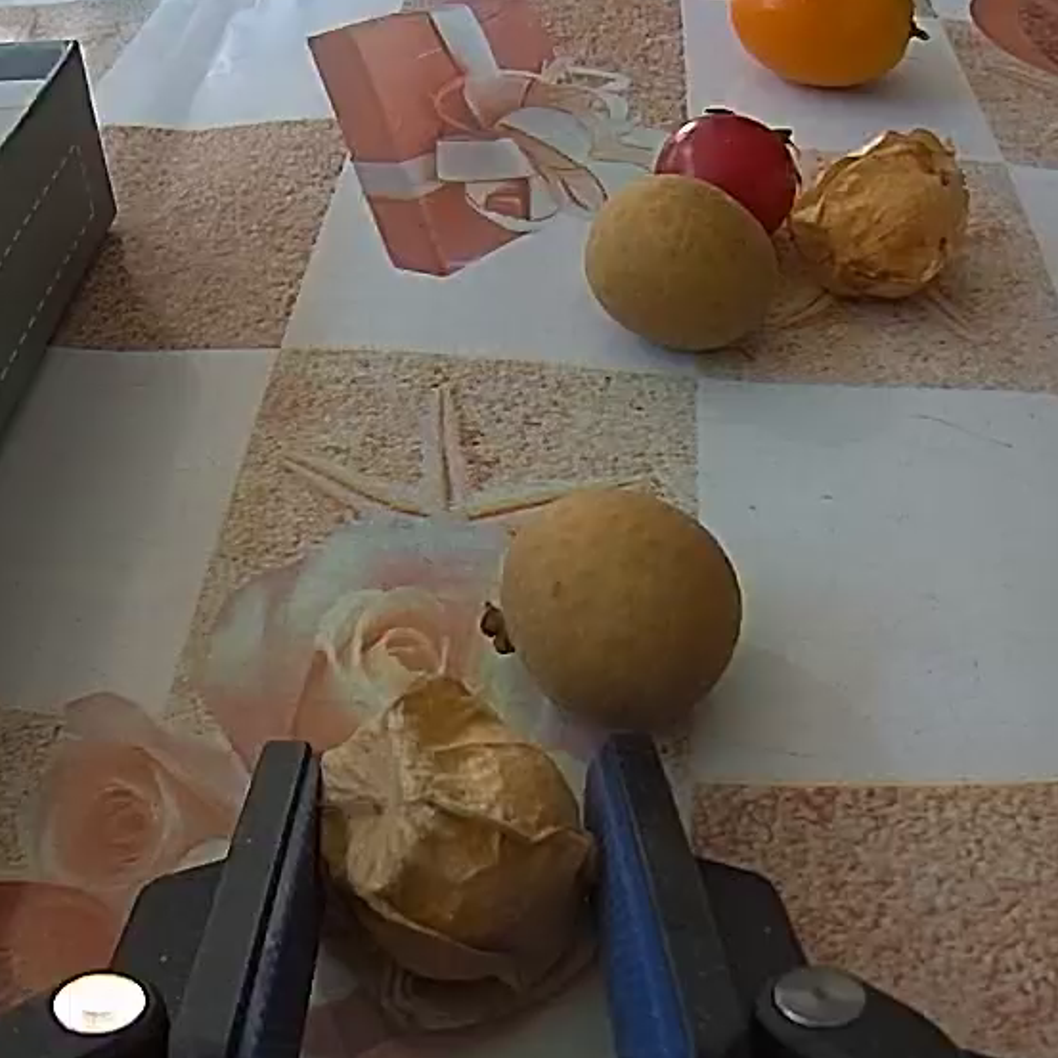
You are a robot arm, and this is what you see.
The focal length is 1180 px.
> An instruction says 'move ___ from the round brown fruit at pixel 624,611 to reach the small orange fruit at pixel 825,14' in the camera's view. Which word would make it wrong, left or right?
left
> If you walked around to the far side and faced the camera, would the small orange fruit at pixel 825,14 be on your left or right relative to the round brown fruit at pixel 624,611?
left
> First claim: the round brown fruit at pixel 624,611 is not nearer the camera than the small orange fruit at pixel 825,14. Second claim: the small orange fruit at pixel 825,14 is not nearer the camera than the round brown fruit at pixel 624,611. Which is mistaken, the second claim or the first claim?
the first claim
